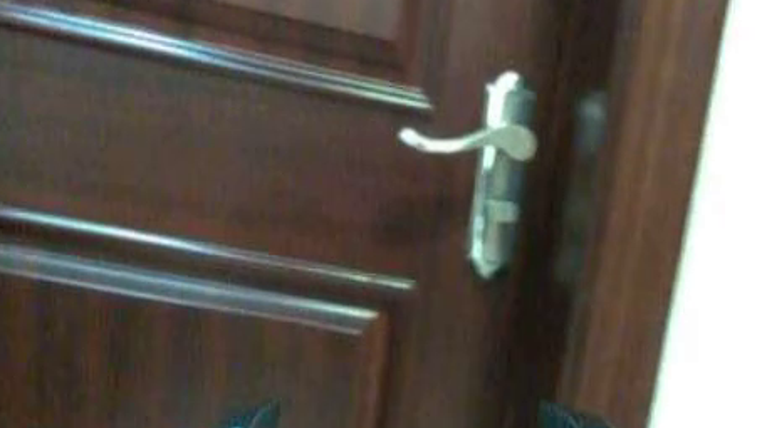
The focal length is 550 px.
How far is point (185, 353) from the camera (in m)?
0.544
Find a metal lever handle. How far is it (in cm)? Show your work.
Position in the image: (516, 140)
Endpoints: (403, 142), (536, 142)
Size in pixels = 536 − 403 = 133 px
Physical size ≈ 12.0 cm
Depth = focal length × physical size / size in pixels = 550 × 12.0 / 133 = 49.6 cm
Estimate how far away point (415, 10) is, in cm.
51.7
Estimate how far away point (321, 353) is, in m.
0.555
